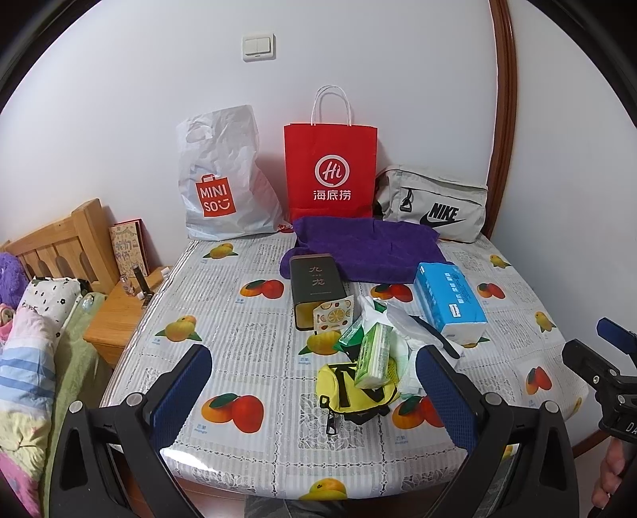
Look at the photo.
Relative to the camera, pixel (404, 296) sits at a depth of 18 inches.
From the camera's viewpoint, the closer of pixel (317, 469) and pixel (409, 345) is pixel (317, 469).
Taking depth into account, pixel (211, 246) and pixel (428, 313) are 20 inches apart.
